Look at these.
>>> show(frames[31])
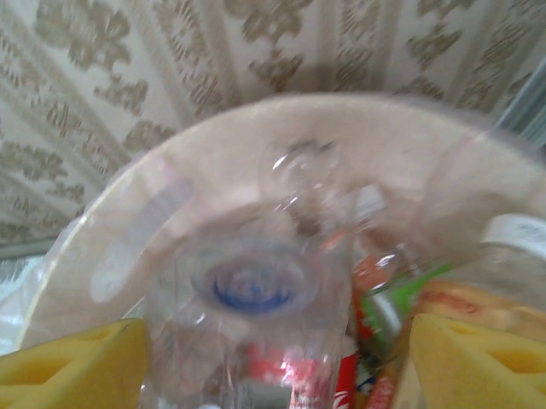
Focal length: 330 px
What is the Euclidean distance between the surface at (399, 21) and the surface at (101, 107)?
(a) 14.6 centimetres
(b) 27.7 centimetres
(b) 27.7 centimetres
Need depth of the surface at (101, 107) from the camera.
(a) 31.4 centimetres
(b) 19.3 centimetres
(a) 31.4 centimetres
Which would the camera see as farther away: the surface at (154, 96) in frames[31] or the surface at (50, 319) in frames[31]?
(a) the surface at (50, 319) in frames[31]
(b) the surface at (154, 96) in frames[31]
(b) the surface at (154, 96) in frames[31]
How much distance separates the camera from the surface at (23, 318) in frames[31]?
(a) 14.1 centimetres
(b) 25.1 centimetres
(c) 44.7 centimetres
(a) 14.1 centimetres
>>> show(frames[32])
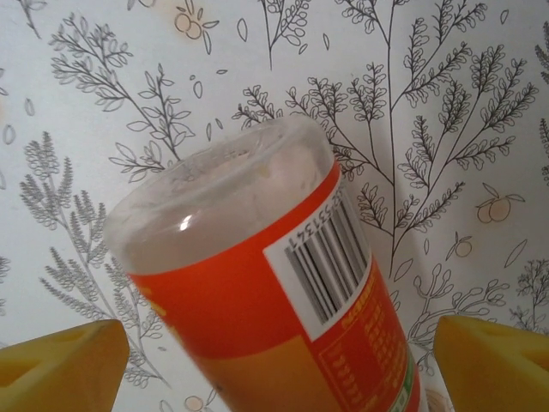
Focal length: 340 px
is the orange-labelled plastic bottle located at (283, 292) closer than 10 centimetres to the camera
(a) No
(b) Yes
(b) Yes
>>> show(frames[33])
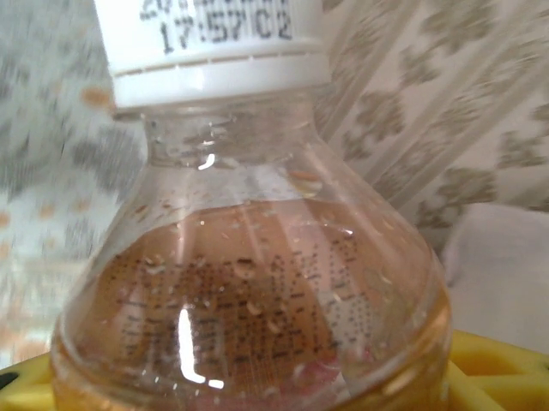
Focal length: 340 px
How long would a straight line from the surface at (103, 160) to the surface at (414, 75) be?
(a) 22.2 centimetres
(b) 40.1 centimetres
(b) 40.1 centimetres
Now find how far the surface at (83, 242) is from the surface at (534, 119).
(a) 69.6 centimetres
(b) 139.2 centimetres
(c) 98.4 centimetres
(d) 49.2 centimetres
(d) 49.2 centimetres
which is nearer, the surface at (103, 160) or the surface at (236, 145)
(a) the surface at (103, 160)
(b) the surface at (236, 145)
(b) the surface at (236, 145)
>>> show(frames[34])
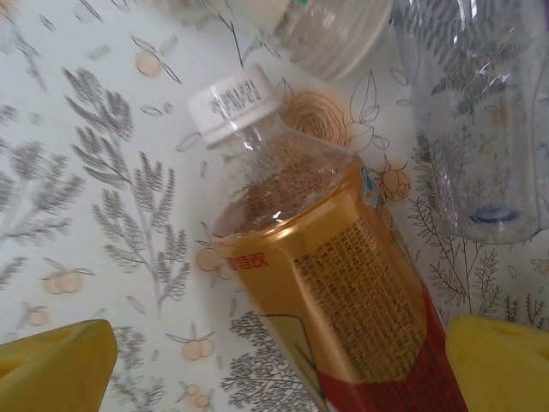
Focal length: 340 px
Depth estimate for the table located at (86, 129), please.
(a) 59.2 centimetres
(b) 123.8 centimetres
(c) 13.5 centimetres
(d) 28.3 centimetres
(c) 13.5 centimetres
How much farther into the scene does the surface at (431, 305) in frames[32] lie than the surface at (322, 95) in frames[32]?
2.7 centimetres.
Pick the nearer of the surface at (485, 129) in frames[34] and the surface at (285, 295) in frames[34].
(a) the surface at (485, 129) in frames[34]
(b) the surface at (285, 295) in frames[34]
(b) the surface at (285, 295) in frames[34]
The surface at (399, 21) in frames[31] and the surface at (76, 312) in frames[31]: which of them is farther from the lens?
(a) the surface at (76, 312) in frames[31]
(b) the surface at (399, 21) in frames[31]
(b) the surface at (399, 21) in frames[31]
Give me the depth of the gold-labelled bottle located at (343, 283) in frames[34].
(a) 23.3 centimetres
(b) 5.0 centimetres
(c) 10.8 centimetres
(c) 10.8 centimetres
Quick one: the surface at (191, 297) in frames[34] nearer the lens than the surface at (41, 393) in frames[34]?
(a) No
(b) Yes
(a) No
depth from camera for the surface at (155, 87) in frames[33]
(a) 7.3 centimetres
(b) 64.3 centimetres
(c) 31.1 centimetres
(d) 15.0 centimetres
(a) 7.3 centimetres
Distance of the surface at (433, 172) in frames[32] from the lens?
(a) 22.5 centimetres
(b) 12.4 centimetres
(b) 12.4 centimetres
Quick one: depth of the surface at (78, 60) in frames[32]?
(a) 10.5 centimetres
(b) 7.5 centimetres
(a) 10.5 centimetres
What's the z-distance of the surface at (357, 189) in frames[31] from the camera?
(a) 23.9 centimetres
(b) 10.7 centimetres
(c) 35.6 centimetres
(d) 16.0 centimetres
(a) 23.9 centimetres
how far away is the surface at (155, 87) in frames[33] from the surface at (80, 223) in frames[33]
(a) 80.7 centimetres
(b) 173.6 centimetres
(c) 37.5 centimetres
(c) 37.5 centimetres
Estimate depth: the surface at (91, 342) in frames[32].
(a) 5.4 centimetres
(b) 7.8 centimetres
(b) 7.8 centimetres
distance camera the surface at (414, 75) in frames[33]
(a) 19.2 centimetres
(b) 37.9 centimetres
(b) 37.9 centimetres
